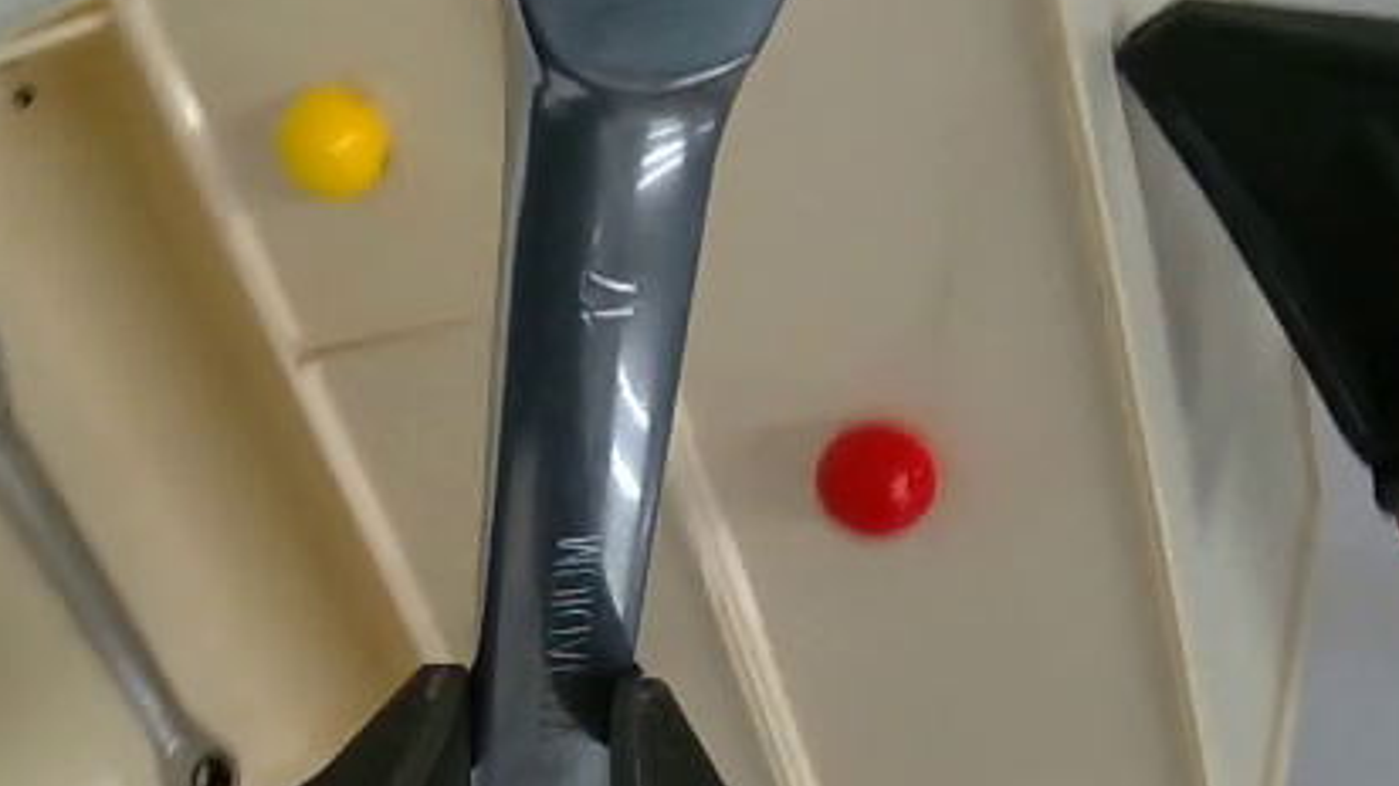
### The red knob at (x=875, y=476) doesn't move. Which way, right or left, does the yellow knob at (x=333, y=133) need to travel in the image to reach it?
Right

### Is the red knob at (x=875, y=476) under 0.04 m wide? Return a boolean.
True

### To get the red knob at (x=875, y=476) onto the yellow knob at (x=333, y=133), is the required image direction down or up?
Up

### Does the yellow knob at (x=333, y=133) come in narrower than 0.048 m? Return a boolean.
True

